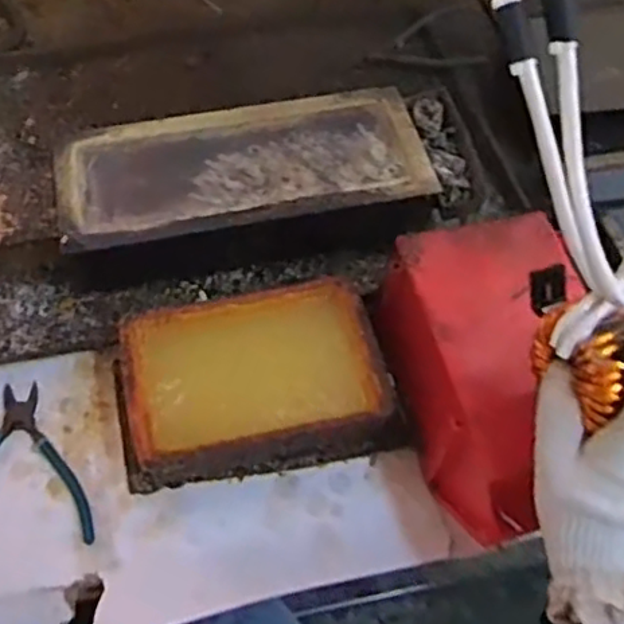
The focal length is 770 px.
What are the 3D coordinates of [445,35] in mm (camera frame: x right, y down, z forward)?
(162, -334, 906)

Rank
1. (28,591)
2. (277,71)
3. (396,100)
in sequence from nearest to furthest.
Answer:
1. (28,591)
2. (396,100)
3. (277,71)

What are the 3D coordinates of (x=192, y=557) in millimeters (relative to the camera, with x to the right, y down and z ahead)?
(-91, 184, 599)

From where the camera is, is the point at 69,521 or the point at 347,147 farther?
the point at 347,147

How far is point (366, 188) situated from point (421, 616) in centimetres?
96.7

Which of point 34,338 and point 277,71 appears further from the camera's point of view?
point 277,71

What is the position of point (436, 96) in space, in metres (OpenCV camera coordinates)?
(0.127, -0.220, 0.770)

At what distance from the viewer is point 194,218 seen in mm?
660

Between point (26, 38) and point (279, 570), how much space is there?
699mm

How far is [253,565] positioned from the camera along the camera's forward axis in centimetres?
59.6

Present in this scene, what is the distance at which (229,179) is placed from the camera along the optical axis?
27.21 inches

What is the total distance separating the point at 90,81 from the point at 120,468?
18.28 inches

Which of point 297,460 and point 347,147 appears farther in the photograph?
point 347,147

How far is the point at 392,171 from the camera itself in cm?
70.6

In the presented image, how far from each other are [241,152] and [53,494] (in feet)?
1.106

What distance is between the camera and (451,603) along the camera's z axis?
142.0 cm

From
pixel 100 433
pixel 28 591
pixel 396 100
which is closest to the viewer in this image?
pixel 28 591

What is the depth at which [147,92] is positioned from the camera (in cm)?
85.7

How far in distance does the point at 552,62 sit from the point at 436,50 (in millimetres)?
513

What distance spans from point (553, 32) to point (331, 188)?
0.303 meters

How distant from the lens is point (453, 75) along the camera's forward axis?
0.888m

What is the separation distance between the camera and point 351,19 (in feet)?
3.100

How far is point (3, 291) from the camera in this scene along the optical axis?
2.342 feet
